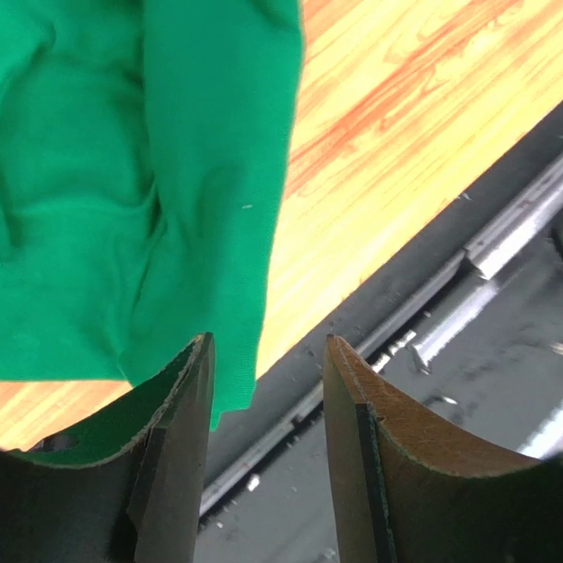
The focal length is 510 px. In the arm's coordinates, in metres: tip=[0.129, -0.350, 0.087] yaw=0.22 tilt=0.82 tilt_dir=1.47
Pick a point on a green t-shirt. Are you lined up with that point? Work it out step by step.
Green t-shirt: pixel (26, 147)
Where the gripper would land if it went straight down: (232, 323)
Gap right in the picture ≈ -0.070 m
Gap up in the picture ≈ 0.063 m
Picture right, in the arm's axes = (cos(yaw), sin(yaw)) = (cos(0.22), sin(0.22)) = (0.976, 0.218)
Picture up, in the arm's axes = (-sin(yaw), cos(yaw)) = (-0.218, 0.976)
Move = gap right × picture right + gap up × picture up = -0.070 × (0.976, 0.218) + 0.063 × (-0.218, 0.976) = (-0.082, 0.046) m
Target = tip + move = (0.129, -0.350) + (-0.082, 0.046) = (0.047, -0.304) m
Length of the move = √((-0.082)² + 0.046²) = 0.094 m
Lined up (within 0.02 m)? 0.094 ≥ 0.02, so no
